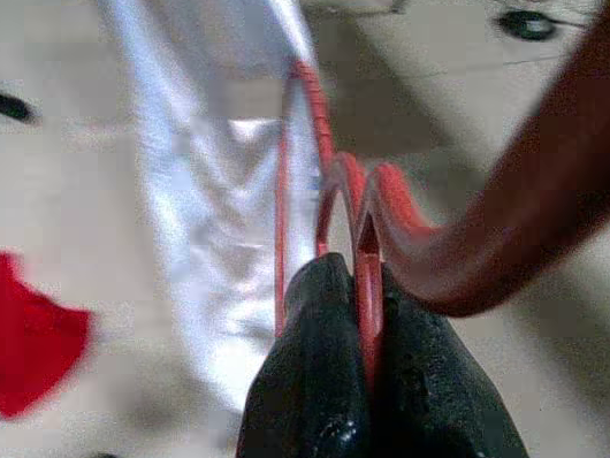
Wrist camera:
1. Depth of the point at (x=42, y=172) from the viewer?
[a] 38.1 inches
[b] 73.9 inches
[c] 143.1 inches
[d] 19.7 inches
[a] 38.1 inches
2. Depth-wise, which is further back, the point at (x=29, y=410) or the point at (x=21, y=210)?
[a] the point at (x=21, y=210)
[b] the point at (x=29, y=410)
[a] the point at (x=21, y=210)
3. is the point at (x=355, y=426) behind the point at (x=38, y=183) depth-wise
[a] Yes
[b] No
[b] No
4. I'd like the distance from the camera to the point at (x=266, y=372).
[a] 2.5 inches
[b] 1.6 inches
[c] 1.0 inches
[d] 3.9 inches
[a] 2.5 inches
5. Q: distance between the point at (x=21, y=210) and the point at (x=355, y=426)?
[a] 80.2 inches
[b] 20.4 inches
[c] 40.4 inches
[c] 40.4 inches
